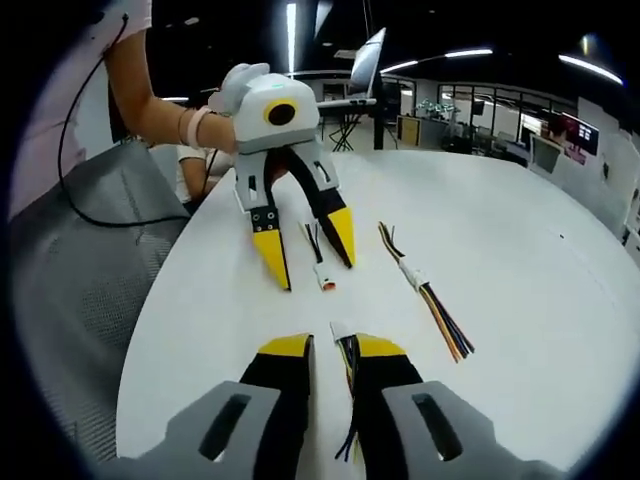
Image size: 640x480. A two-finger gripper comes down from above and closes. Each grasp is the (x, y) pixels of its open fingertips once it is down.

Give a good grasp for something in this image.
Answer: [[397, 282], [431, 271]]

